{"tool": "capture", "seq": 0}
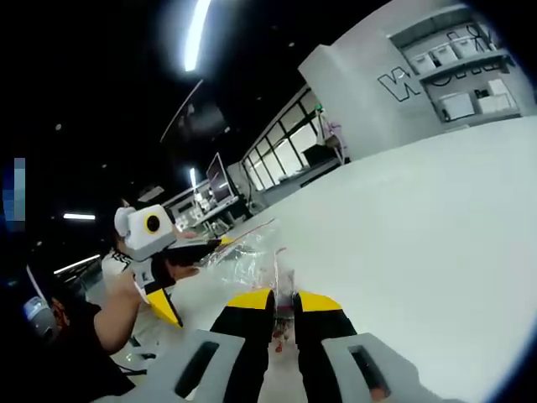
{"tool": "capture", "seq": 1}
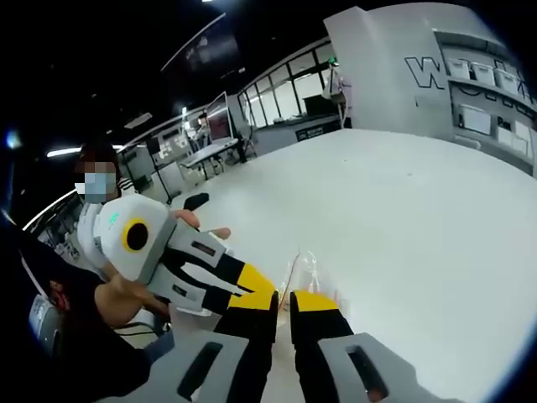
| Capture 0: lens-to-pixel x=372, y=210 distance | 0.29 m |
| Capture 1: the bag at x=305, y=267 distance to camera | 0.24 m |
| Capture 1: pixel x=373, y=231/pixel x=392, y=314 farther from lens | Pixel x=373, y=231 |
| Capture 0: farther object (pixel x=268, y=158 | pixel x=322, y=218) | Pixel x=268, y=158 |
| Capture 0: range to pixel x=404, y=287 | 0.11 m |
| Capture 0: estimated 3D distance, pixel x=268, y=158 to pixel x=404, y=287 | 5.52 m |
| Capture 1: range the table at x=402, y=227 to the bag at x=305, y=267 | 0.18 m |
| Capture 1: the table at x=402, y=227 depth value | 0.24 m |
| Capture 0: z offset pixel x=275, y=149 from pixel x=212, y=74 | 2.85 m |
